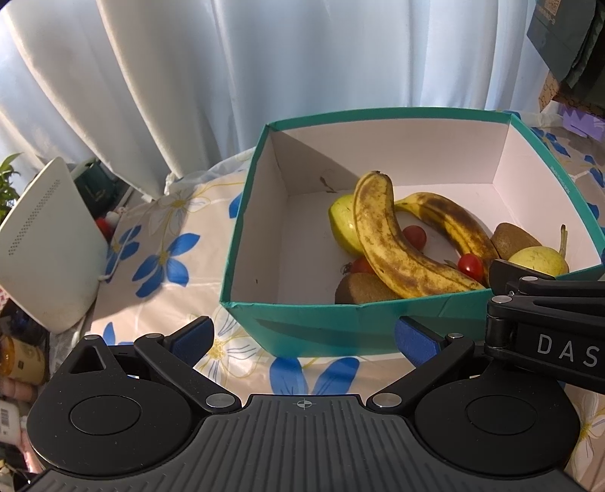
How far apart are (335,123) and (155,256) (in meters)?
0.281

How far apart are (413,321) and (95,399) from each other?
13.1cm

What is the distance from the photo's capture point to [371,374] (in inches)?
8.55

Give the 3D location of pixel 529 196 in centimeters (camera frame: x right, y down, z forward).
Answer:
(25.1, -5.9, 23.5)

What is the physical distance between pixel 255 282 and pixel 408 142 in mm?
222

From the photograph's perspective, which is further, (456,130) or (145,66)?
(145,66)

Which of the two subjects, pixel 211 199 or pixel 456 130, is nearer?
pixel 456 130

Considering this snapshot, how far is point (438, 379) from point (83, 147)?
24.76 inches

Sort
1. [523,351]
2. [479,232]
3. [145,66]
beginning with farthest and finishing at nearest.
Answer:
[145,66] > [479,232] > [523,351]

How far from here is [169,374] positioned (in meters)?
0.069

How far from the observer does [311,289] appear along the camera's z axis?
27.6cm

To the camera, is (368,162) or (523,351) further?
(368,162)

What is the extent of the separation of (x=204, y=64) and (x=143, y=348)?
42.5 cm

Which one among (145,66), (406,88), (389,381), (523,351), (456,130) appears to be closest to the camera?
(523,351)

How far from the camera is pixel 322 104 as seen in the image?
44.8cm

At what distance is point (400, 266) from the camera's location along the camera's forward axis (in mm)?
197

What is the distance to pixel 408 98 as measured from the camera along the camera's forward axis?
0.456m

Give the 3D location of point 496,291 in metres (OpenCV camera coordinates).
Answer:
(0.103, 0.022, 0.124)

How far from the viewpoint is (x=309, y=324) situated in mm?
165

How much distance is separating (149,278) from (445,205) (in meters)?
0.360

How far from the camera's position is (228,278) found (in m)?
0.171

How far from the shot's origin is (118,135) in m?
0.378

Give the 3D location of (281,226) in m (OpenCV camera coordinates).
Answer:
(-0.025, -0.027, 0.321)
